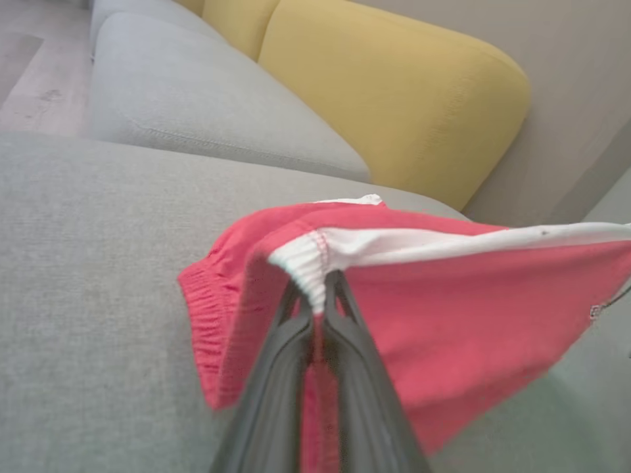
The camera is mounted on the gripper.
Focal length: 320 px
- what depth is the point at (x=474, y=190) at
Answer in inches. Digits only.
= 35.6
- How long would a straight line from the point at (x=222, y=77) to the point at (x=415, y=67) be (inches)? Digits only.
= 18.2
- What's the distance to the point at (x=503, y=265) from the camera position (inches)? Digits only.
= 5.8
- Please tell me the depth of the point at (x=500, y=420) as seen from the camera. Answer in inches. Digits only.
= 9.0
- How much farther off is the point at (x=222, y=77) than the point at (x=35, y=450) (inches)? Digits only.
= 26.8
- Which has more distance from the camera: the point at (x=415, y=67) or the point at (x=123, y=221)?
= point at (x=415, y=67)
- I'd like to know the distance between the point at (x=503, y=265) and the point at (x=474, y=190). Answer in inches. Digits only.
= 33.6
